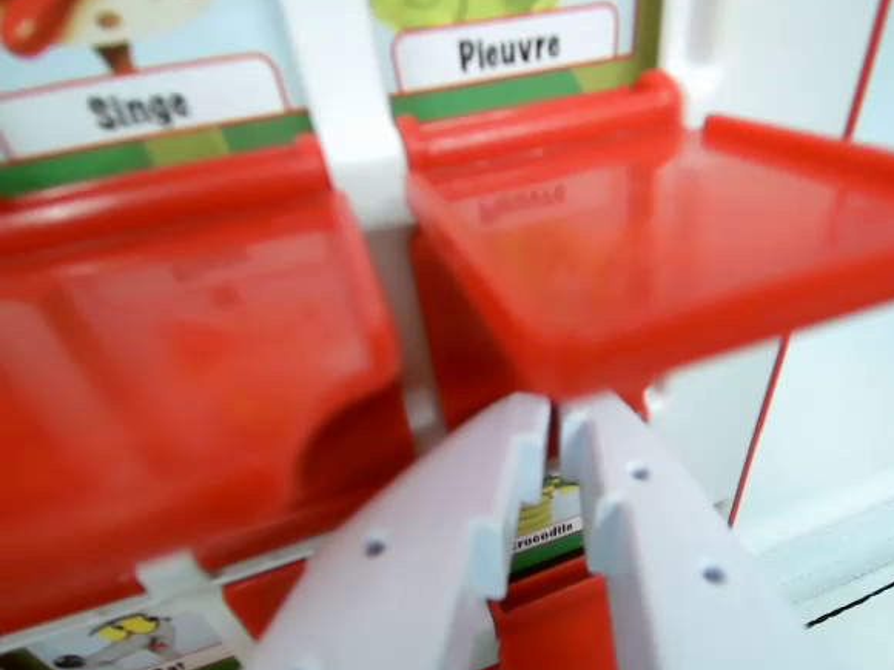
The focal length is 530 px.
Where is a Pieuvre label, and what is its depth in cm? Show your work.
Location: (509, 53)
Edges: (393, 64), (617, 30)
Span in the image = √((617 − 393)² + (64 − 30)²) = 227 px
Physical span ≈ 2.1 cm
Distance = focal length × physical span / span in the image = 530 × 2.1 / 227 = 4.9 cm
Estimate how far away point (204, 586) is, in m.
0.064
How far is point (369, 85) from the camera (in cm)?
4.4
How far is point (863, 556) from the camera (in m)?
0.129
